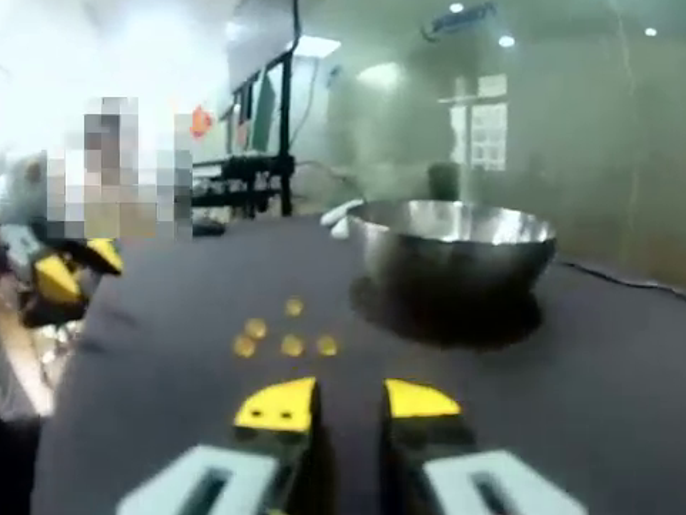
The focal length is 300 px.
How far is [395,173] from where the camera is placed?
0.89m

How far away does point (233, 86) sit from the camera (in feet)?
3.27

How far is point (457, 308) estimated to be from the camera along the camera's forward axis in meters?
0.21

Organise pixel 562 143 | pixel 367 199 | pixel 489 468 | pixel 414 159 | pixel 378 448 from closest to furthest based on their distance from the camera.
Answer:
1. pixel 489 468
2. pixel 378 448
3. pixel 562 143
4. pixel 414 159
5. pixel 367 199

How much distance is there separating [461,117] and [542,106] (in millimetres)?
225

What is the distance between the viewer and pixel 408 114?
78.0 cm

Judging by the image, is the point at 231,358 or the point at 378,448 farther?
the point at 231,358

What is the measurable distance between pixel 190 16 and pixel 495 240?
3.22 m

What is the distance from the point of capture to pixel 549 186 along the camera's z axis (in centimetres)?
47.1

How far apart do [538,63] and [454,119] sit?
27.0cm

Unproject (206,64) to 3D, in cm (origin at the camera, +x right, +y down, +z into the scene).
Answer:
(-132.1, -180.8, 219.9)

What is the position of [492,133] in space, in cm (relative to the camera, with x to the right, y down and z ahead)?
(32.9, -27.1, 56.0)

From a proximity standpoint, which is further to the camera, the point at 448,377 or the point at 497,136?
the point at 497,136

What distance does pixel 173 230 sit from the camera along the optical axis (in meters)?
0.64

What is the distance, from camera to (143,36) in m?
1.84

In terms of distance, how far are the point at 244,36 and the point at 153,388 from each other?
3.529 ft

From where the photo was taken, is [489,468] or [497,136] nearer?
[489,468]

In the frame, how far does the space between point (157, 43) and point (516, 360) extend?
337.2 centimetres

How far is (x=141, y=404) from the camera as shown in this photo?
142 mm

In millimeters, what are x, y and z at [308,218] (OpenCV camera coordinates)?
(-88, -98, 760)

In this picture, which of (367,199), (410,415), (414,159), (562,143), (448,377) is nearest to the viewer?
(410,415)

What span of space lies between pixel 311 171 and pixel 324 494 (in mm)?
1379

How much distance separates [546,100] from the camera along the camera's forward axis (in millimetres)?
420
